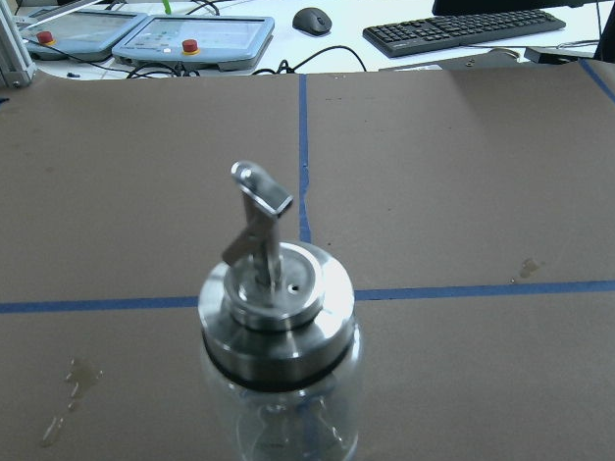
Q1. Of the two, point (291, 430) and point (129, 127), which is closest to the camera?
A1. Of point (291, 430) and point (129, 127), the camera is closer to point (291, 430).

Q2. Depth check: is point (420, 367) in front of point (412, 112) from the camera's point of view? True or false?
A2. true

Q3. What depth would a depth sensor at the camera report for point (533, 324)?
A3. In this image, the depth of point (533, 324) is roughly 13.1 inches.

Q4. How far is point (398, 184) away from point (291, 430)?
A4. Straight-line distance, point (398, 184) to point (291, 430): 13.2 inches.

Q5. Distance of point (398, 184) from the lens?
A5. Along the camera's viewing axis, point (398, 184) is 18.0 inches out.

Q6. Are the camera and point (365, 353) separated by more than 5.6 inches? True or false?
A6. true

